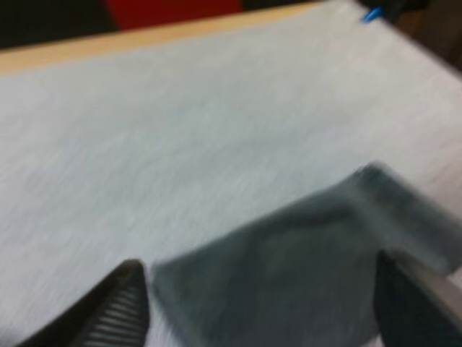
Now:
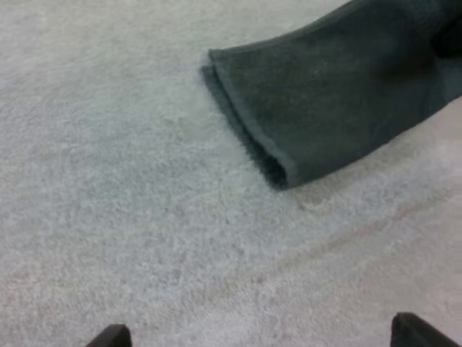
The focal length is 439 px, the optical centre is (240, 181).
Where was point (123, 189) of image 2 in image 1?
out of view
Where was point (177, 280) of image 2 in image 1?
out of view
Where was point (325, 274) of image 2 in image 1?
out of view
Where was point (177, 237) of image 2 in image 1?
out of view
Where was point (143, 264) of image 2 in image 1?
out of view
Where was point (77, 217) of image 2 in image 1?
out of view
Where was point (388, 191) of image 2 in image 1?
out of view
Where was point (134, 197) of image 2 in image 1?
out of view
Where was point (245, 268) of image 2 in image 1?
out of view
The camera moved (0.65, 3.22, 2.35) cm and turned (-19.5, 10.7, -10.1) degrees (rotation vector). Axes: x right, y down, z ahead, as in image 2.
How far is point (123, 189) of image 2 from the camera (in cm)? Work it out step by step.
Match in image 1: out of view, so can't triangulate
Depth by eye ~ 29.0 cm
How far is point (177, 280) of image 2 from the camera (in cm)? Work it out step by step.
Match in image 1: out of view, so can't triangulate
Depth by eye ~ 28.2 cm
